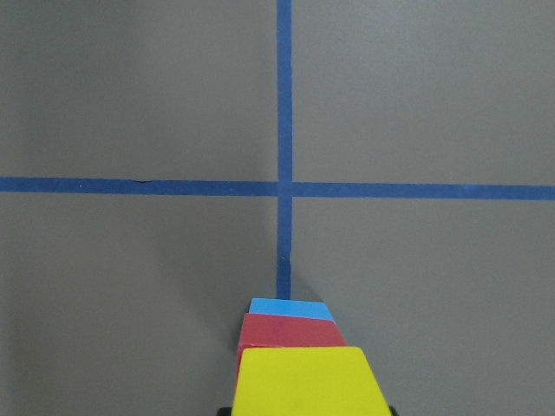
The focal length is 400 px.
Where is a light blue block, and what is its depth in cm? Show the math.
Position in the image: (291, 308)
Opposite edges: (250, 304), (329, 312)
Span in the image = sqrt((329 - 250)^2 + (312 - 304)^2) = 79 px
Actual span: about 5.0 cm
Depth = focal length * actual span / span in the image = 400 * 5.0 / 79 = 25.3 cm
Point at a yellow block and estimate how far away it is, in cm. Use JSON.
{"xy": [304, 381], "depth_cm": 14.9}
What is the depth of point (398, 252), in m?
0.277
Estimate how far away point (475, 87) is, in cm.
27.7
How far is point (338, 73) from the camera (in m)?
0.274
